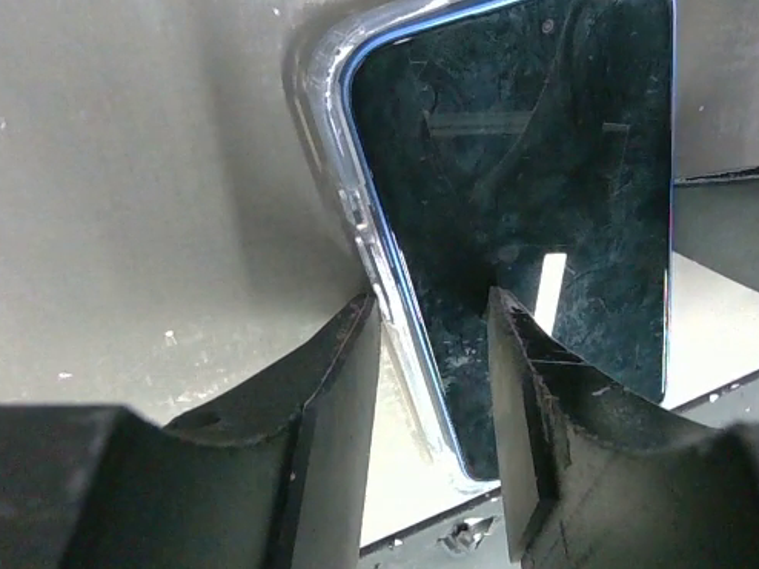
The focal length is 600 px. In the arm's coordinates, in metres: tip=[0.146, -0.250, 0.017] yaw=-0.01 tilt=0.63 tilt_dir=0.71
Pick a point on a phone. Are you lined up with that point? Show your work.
Phone: pixel (492, 108)
Where the gripper would land if lowered straight down: (431, 305)
Offset right in the picture ~ 0.009 m
Offset up in the picture ~ 0.051 m
Picture right, in the arm's axes = (cos(yaw), sin(yaw)) = (cos(-0.01), sin(-0.01)) = (1.000, -0.010)
Picture up, in the arm's axes = (-sin(yaw), cos(yaw)) = (0.010, 1.000)
Move = offset right * picture right + offset up * picture up = 0.009 * (1.000, -0.010) + 0.051 * (0.010, 1.000) = (0.010, 0.051) m
New position = tip + move = (0.146, -0.250) + (0.010, 0.051) = (0.156, -0.199) m
Distance to move = sqrt(0.010**2 + 0.051**2) = 0.052 m
Lined up (within 0.02 m)? 0.052 >= 0.02, so no
